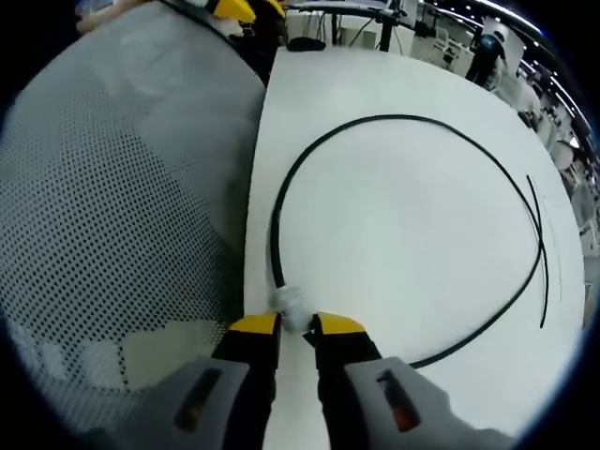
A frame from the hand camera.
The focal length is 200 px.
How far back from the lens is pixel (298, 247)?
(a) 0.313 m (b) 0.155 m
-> (b) 0.155 m
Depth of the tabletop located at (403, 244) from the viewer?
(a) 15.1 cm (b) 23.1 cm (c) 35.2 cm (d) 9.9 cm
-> (a) 15.1 cm
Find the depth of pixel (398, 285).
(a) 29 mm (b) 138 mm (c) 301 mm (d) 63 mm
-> (b) 138 mm
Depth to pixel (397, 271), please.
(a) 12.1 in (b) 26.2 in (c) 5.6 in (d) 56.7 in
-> (c) 5.6 in
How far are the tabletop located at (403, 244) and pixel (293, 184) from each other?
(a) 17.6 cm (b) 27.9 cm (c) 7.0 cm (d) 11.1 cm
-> (d) 11.1 cm
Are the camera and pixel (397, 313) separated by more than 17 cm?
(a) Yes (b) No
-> (b) No
